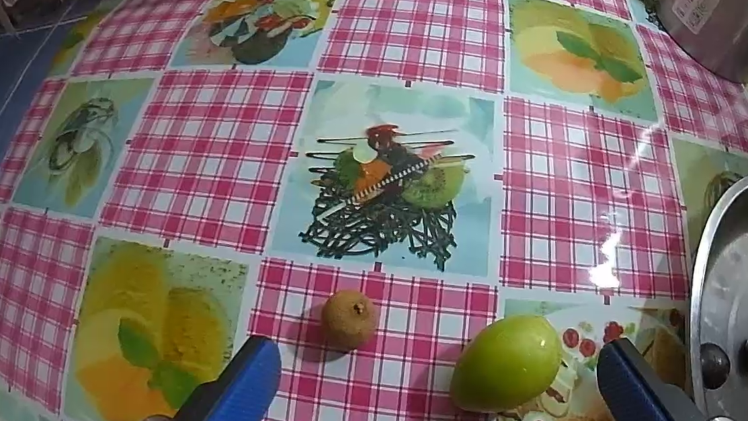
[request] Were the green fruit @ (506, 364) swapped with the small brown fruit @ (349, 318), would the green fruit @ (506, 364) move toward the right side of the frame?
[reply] No
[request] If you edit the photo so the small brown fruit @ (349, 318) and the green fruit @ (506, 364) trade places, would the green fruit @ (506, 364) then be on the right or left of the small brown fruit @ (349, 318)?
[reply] Left
